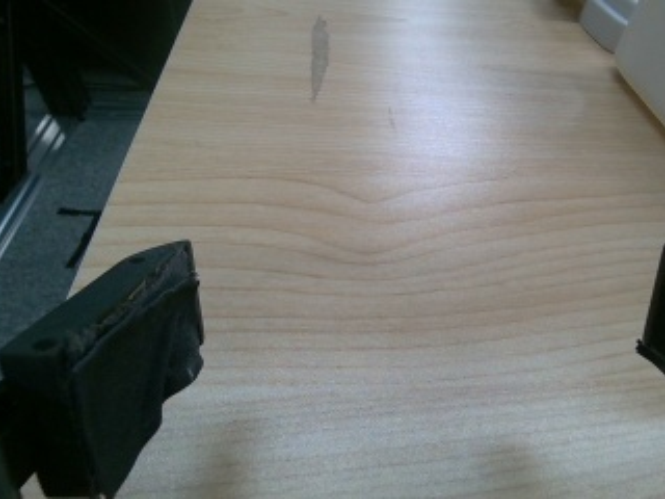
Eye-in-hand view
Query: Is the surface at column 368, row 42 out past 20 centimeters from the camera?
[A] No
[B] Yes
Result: B
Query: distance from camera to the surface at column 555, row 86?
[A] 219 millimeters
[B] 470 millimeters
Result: A
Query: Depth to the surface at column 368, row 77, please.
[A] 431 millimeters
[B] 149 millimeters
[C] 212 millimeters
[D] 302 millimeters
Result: C
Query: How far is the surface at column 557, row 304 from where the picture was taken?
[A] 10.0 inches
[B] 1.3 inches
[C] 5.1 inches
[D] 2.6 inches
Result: C
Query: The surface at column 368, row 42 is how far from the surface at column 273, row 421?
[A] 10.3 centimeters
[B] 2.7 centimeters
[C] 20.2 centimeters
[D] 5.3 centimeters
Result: C
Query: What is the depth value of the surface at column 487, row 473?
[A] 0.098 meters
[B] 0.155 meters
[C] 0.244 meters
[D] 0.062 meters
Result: A
